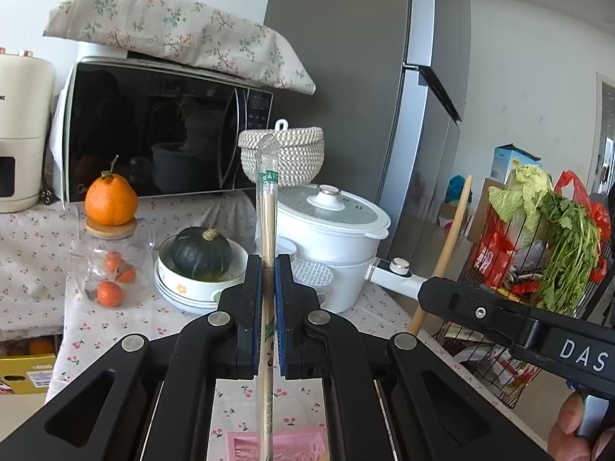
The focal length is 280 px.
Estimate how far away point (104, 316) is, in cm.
33.1
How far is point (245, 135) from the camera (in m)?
0.51
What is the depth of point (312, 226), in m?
0.38
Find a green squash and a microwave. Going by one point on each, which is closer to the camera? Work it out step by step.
Green squash: pixel (200, 251), depth ≈ 40.6 cm
Microwave: pixel (173, 122), depth ≈ 50.3 cm
Compare the depths: 40.6 < 50.3
Answer: green squash
